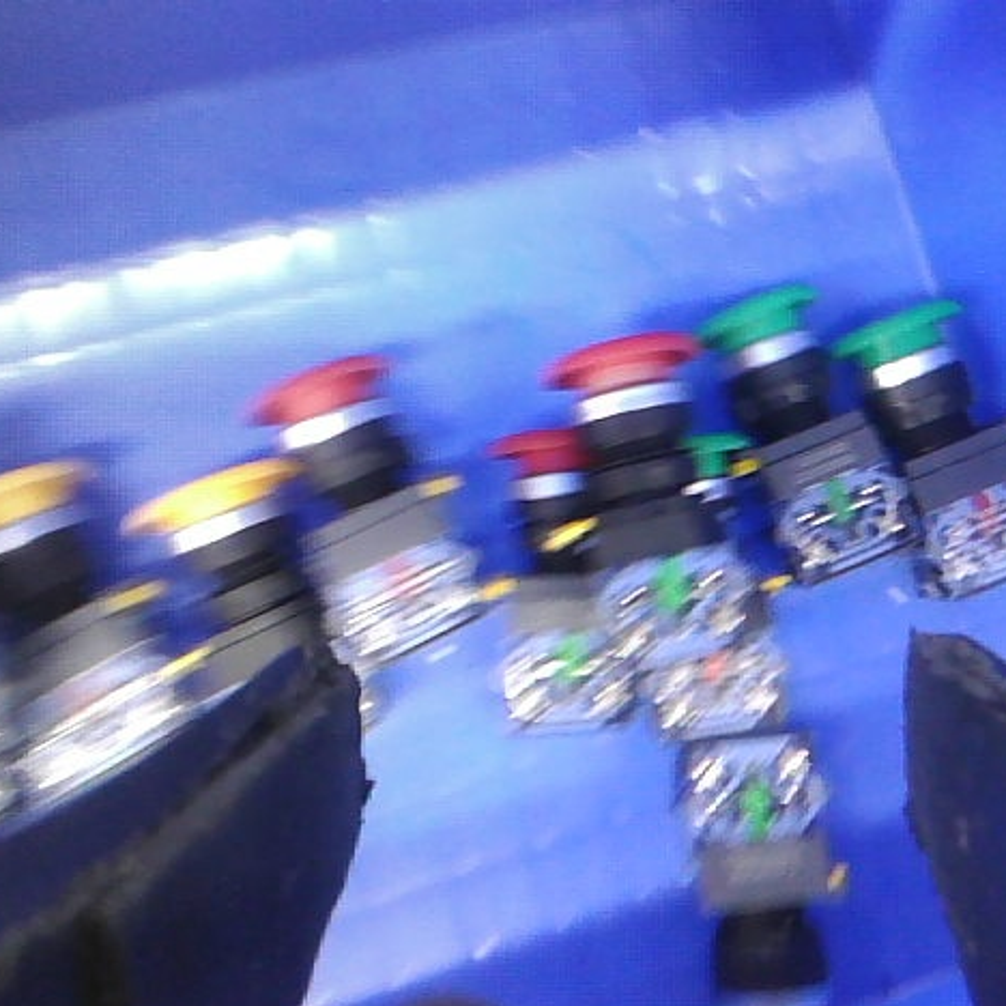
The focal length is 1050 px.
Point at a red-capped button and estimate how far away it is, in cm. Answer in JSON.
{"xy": [338, 385], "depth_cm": 27.0}
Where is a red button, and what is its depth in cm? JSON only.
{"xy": [544, 452], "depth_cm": 27.3}
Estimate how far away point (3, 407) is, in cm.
28.7
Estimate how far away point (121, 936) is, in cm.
6.8
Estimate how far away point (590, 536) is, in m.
0.255
